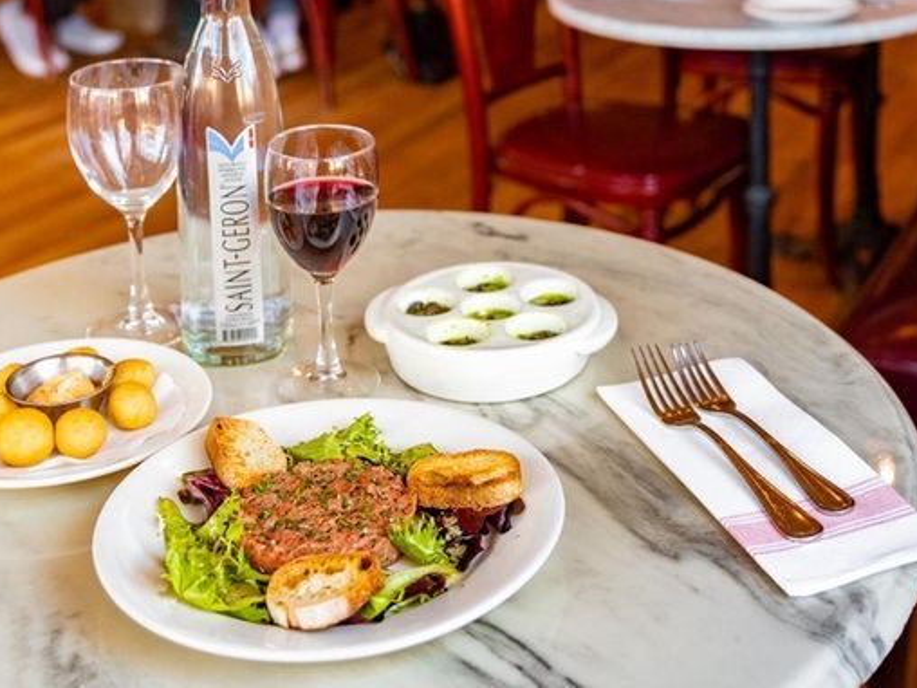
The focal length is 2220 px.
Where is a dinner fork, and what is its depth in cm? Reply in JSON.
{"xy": [688, 416], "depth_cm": 136.4}
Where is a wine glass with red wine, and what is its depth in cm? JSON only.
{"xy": [324, 237], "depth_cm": 139.9}
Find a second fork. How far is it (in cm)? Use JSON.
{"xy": [726, 405], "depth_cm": 137.2}
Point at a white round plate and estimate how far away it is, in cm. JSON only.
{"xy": [284, 645], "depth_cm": 116.2}
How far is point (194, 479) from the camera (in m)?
1.299
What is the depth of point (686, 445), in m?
1.343
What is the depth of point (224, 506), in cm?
126.0
